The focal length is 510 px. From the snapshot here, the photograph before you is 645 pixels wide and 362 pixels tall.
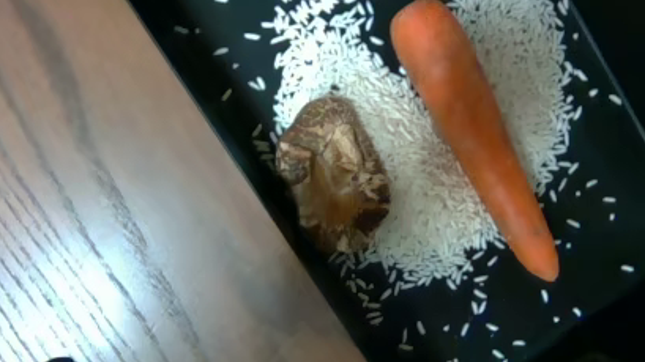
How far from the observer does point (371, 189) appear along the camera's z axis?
0.693 ft

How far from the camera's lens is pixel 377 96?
233mm

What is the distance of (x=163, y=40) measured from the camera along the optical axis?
0.730ft

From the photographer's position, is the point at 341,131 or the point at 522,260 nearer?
the point at 341,131

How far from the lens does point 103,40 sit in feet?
0.731

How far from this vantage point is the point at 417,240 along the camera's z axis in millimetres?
237

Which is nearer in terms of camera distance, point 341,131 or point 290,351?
point 341,131

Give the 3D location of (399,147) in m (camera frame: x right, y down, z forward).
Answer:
(0.035, -0.015, 0.234)

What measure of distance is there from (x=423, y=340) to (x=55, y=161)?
184mm

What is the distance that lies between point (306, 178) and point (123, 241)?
0.086 metres

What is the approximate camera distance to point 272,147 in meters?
0.229

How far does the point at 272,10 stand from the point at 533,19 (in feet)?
0.405

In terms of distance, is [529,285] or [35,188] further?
[529,285]

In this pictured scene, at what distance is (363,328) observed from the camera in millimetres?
235

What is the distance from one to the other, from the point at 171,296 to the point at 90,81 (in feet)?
0.329

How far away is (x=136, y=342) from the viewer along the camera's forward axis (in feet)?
0.743

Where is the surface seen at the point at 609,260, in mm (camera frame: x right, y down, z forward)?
(143, 40, 251)

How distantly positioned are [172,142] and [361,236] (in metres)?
0.093

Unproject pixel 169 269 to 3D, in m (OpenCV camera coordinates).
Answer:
(-0.068, 0.040, 0.228)

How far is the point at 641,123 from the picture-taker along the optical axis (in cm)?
25.2

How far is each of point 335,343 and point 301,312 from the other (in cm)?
2.2
